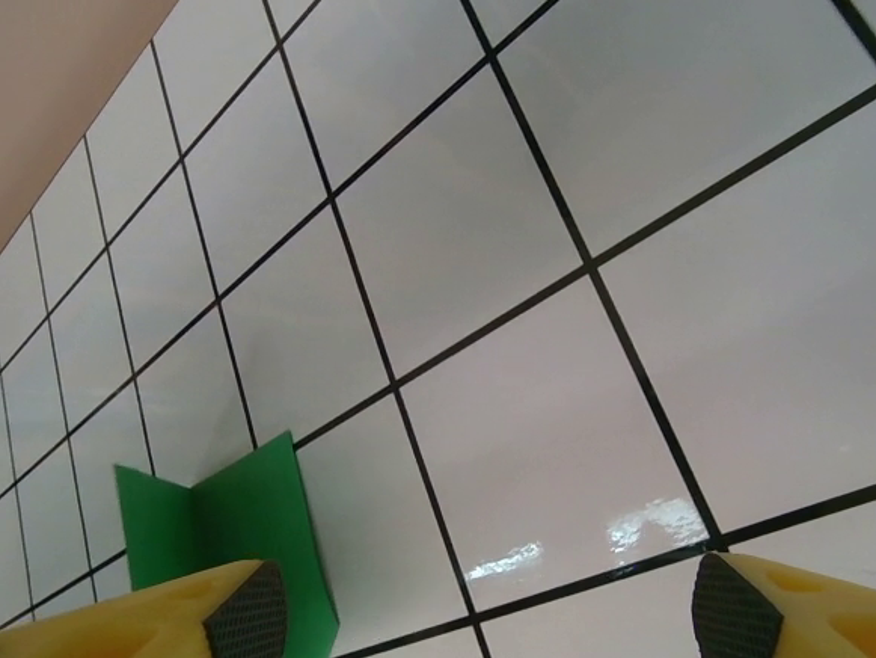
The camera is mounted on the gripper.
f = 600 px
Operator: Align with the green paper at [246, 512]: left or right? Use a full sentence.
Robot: To grasp the green paper at [246, 512], the jaws have to slide left.
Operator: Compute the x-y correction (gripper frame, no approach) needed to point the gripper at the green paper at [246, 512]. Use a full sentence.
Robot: The gripper should go 12.3 centimeters to the left and 13.4 centimeters down.
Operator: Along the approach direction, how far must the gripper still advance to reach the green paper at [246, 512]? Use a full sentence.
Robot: Projected onto the approach axis, the distance from the fingertips to the green paper at [246, 512] comes to 17.6 centimeters.
